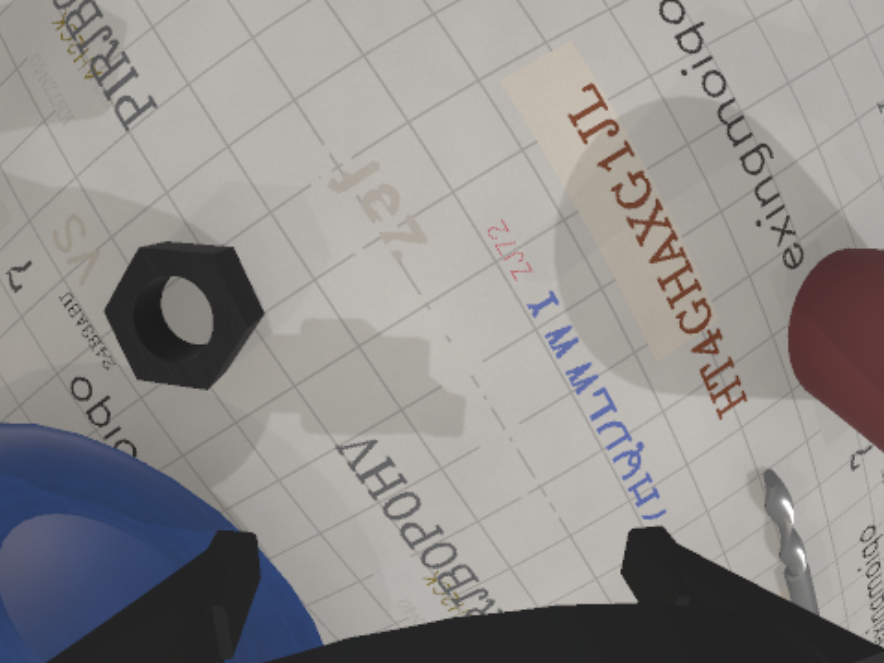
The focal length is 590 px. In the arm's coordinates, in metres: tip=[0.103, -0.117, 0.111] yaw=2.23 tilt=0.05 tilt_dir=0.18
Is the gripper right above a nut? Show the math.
Nut: at (150, 325)
Where the gripper would land: (434, 438)
Gap right in the image ≈ -0.072 m
Gap up in the image ≈ 0.032 m
Image right, in the arm's axes = (cos(yaw), sin(yaw)) = (cos(2.23), sin(2.23)) = (-0.612, 0.790)
Image up, in the arm's axes = (-sin(yaw), cos(yaw)) = (-0.790, -0.612)
Move = gap right × image right + gap up × image up = -0.072 × (-0.612, 0.790) + 0.032 × (-0.790, -0.612) = (0.019, -0.076) m
Goal = tip + move = (0.103, -0.117) + (0.019, -0.076) = (0.122, -0.193) m
Distance to move = √(0.019² + (-0.076)²) = 0.078 m
Lined up (within 0.02 m)? 0.078 ≥ 0.02, so no
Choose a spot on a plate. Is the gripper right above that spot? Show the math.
Plate: at (63, 546)
Where the gripper would land: (434, 438)
Gap right in the image ≈ -0.116 m
Gap up in the image ≈ -0.044 m
Image right, in the arm's axes = (cos(yaw), sin(yaw)) = (cos(2.23), sin(2.23)) = (-0.612, 0.790)
Image up, in the arm's axes = (-sin(yaw), cos(yaw)) = (-0.790, -0.612)
Move = gap right × image right + gap up × image up = -0.116 × (-0.612, 0.790) + (-0.044) × (-0.790, -0.612) = (0.106, -0.065) m
Goal = tip + move = (0.103, -0.117) + (0.106, -0.065) = (0.209, -0.182) m
Distance to move = √(0.106² + (-0.065)²) = 0.124 m
Lined up (within 0.02 m)? 0.124 ≥ 0.02, so no
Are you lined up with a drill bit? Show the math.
Drill bit: at (790, 544)
Where the gripper would land: (434, 438)
Gap right in the image ≈ 0.118 m
Gap up in the image ≈ -0.037 m
Image right, in the arm's axes = (cos(yaw), sin(yaw)) = (cos(2.23), sin(2.23)) = (-0.612, 0.790)
Image up, in the arm's axes = (-sin(yaw), cos(yaw)) = (-0.790, -0.612)
Move = gap right × image right + gap up × image up = 0.118 × (-0.612, 0.790) + (-0.037) × (-0.790, -0.612) = (-0.043, 0.116) m
Goal = tip + move = (0.103, -0.117) + (-0.043, 0.116) = (0.060, -0.001) m
Distance to move = √((-0.043)² + 0.116²) = 0.124 m
Lined up (within 0.02 m)? 0.124 ≥ 0.02, so no
